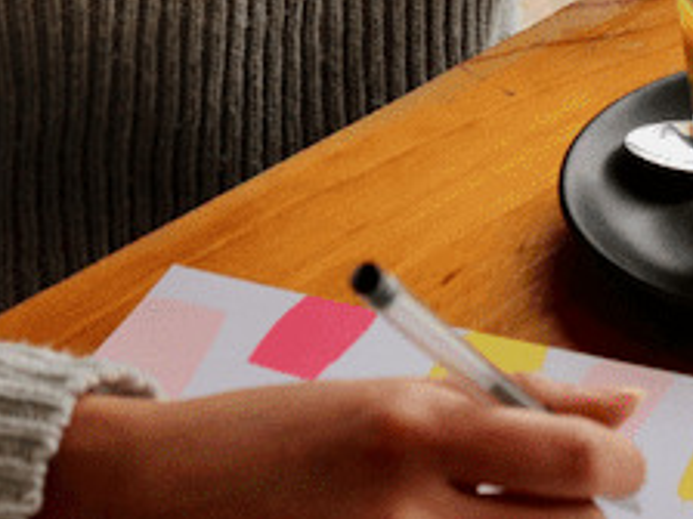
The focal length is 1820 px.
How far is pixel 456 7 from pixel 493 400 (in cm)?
53

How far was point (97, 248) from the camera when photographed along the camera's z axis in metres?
0.99

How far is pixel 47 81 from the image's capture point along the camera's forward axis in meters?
0.92

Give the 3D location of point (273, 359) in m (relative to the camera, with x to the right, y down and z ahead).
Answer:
(-0.03, 0.04, 0.67)

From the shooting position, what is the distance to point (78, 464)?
0.59m

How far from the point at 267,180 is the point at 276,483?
23cm

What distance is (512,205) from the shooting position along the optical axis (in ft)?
2.46

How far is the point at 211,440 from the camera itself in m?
0.58

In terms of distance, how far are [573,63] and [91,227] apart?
0.29 metres

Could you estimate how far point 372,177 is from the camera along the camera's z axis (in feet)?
2.51

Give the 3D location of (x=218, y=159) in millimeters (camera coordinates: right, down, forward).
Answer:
(-68, -54, 984)

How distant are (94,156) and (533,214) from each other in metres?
0.30

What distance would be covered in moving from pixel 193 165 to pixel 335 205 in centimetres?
24

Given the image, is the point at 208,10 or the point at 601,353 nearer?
the point at 601,353

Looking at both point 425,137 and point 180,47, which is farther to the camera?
point 180,47

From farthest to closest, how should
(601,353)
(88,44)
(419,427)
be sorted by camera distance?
(88,44)
(601,353)
(419,427)

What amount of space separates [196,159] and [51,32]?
0.39ft

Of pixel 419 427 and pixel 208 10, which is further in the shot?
pixel 208 10

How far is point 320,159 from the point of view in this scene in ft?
2.55

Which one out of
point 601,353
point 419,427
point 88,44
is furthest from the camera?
point 88,44

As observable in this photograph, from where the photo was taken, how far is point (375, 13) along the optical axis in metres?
1.02

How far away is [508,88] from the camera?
2.68ft

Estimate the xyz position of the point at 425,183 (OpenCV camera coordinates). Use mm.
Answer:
(33, -32, 762)
